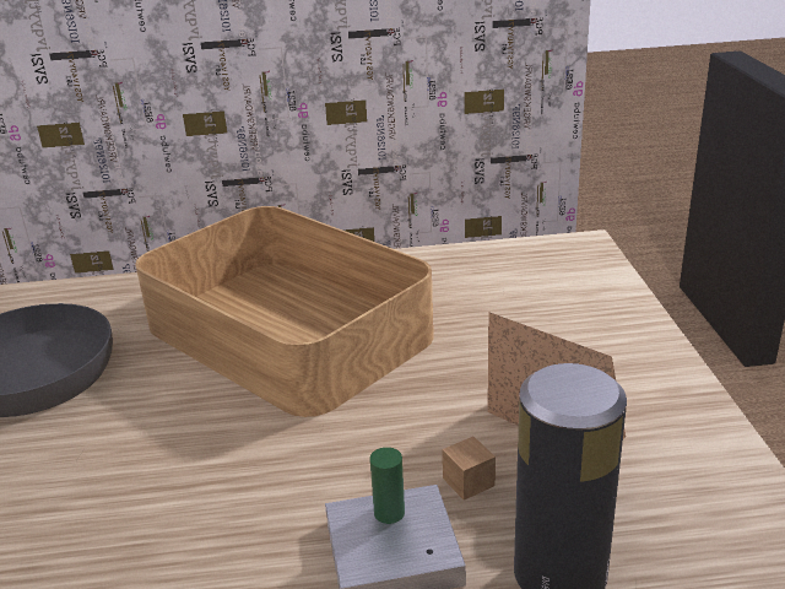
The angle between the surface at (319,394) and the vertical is 0°.
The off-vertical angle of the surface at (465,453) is 90°.
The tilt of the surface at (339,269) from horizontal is 90°.
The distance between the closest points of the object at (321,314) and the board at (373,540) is 111 mm.
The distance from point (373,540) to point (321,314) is 290 mm.
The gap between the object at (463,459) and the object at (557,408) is 56 mm.
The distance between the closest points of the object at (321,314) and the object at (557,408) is 192 mm.
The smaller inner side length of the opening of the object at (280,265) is 153 mm.
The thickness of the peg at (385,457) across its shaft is 19 mm.
